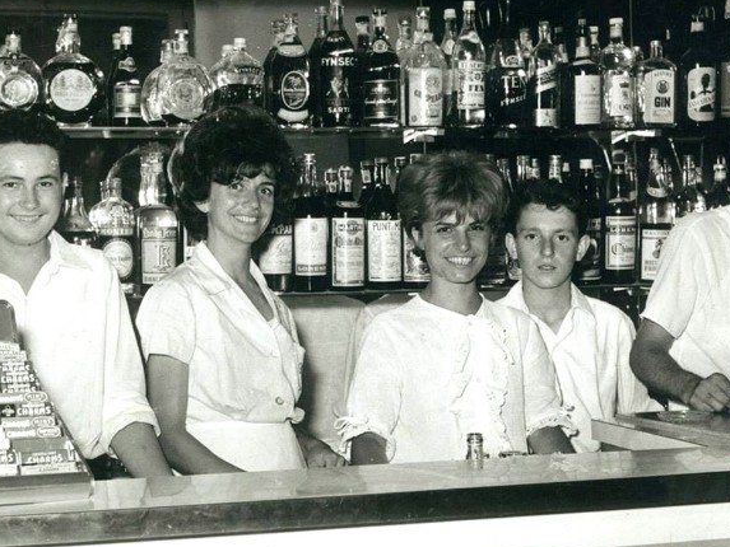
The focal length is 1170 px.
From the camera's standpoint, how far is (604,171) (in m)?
3.64

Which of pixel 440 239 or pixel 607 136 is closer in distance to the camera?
pixel 440 239

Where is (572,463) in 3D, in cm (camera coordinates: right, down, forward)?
(30, 28, 173)

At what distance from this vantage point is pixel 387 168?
11.4 feet

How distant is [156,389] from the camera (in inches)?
90.1

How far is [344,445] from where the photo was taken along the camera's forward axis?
91.7 inches

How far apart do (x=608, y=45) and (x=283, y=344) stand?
177 cm

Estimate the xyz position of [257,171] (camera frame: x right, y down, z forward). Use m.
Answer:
(-0.23, -0.22, 2.48)

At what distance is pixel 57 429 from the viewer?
1500 millimetres

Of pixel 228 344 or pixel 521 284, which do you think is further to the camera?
pixel 521 284

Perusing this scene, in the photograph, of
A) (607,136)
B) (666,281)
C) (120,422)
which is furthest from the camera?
(607,136)

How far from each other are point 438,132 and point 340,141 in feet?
1.00

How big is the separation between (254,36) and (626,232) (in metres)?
1.23

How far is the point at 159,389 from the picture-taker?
229 cm

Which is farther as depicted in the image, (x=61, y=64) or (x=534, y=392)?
(x=61, y=64)

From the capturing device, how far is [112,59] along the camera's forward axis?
10.7 ft

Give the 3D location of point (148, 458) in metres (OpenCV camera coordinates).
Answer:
(-0.39, 0.33, 2.11)

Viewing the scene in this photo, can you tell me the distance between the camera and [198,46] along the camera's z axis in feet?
11.0

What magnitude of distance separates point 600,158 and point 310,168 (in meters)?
0.91

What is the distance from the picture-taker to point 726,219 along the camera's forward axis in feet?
9.94

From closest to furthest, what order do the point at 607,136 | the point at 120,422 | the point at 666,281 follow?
the point at 120,422 → the point at 666,281 → the point at 607,136

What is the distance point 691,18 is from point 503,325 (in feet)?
6.06

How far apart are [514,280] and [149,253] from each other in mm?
1044
